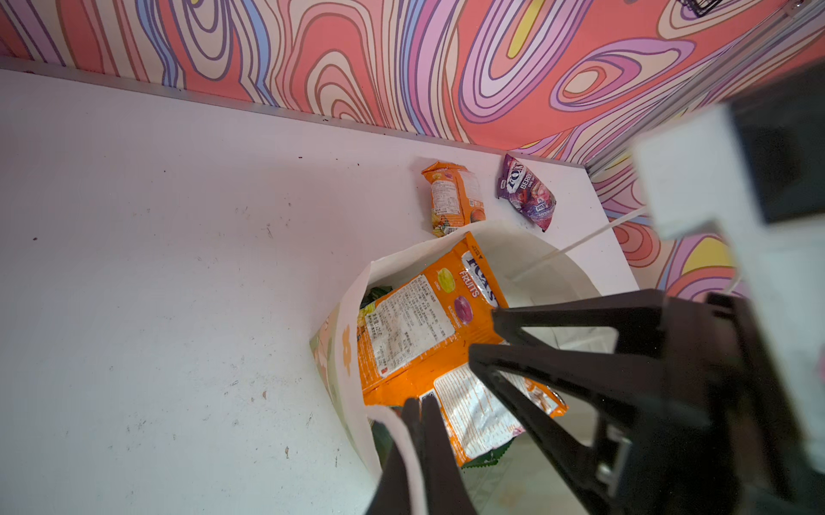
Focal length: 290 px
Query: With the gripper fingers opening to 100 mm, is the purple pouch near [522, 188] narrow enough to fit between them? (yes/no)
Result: yes
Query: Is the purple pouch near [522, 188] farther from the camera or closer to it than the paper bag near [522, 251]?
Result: farther
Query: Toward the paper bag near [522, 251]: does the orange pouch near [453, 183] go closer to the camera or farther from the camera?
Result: closer
